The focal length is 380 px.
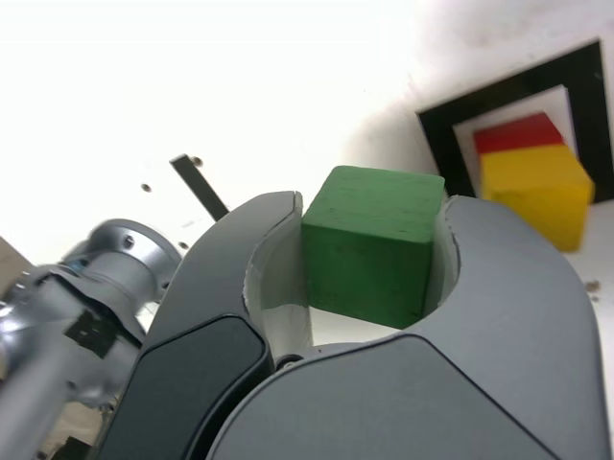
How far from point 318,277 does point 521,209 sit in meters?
0.12

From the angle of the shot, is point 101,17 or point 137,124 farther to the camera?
point 137,124

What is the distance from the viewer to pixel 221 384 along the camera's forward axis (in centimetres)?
6.4

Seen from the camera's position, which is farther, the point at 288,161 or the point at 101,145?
the point at 101,145

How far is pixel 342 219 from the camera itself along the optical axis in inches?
4.37

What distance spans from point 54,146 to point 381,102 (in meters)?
0.28

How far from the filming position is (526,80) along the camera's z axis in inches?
8.36

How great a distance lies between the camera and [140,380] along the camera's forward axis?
0.07m

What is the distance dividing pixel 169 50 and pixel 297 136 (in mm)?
103

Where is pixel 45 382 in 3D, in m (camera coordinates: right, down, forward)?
(-0.193, 0.114, 0.277)

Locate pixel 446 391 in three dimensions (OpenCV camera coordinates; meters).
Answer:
(0.021, 0.024, 0.054)

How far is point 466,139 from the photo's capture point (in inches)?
9.46

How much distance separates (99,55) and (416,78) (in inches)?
8.65

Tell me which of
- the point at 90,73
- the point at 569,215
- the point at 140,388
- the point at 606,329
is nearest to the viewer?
the point at 140,388

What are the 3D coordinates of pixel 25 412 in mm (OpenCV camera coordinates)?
(-197, 129, 263)

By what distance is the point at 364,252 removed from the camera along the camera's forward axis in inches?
4.29

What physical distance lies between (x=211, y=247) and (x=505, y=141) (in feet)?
0.62

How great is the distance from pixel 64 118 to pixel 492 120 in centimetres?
32.2

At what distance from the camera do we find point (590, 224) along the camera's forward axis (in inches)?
10.08

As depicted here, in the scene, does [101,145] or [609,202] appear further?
[101,145]

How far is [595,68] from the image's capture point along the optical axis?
20.1 centimetres

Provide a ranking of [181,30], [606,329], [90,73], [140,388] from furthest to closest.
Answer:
1. [606,329]
2. [90,73]
3. [181,30]
4. [140,388]

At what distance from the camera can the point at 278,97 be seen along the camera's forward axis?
9.93 inches
